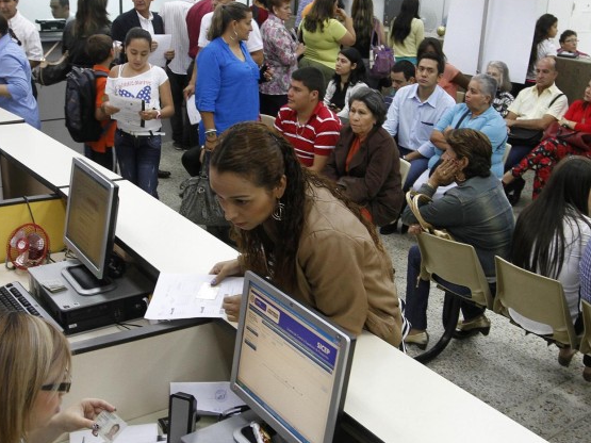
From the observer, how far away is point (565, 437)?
3405 millimetres

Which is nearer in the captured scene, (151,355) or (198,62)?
(151,355)

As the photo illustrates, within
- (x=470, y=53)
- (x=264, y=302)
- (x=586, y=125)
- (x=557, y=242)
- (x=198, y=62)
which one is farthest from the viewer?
(x=470, y=53)

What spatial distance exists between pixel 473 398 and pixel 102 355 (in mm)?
981

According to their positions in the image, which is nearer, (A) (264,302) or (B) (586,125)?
(A) (264,302)

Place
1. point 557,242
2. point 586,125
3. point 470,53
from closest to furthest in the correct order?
point 557,242, point 586,125, point 470,53

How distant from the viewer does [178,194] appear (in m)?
6.48

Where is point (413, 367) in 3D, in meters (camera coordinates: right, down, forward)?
(0.30, 0.37, 1.98)

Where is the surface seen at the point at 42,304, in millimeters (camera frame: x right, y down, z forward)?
(-933, 303, 2795)

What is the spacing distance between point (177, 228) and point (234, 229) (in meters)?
0.76

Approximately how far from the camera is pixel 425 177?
17.8 ft

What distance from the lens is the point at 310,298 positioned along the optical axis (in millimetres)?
2088

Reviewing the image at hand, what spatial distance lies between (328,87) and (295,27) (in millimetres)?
3039

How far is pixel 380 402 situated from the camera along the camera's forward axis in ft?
5.95

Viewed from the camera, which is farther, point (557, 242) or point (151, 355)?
point (557, 242)

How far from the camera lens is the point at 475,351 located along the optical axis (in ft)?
13.6

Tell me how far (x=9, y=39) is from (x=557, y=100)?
14.5ft

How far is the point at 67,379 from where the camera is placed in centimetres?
165

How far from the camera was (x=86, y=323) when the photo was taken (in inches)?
103

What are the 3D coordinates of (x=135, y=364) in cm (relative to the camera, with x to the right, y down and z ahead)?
(-46, 41, 217)

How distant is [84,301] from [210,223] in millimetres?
1794

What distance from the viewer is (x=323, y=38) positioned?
24.0 feet

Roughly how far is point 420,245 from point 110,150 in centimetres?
257
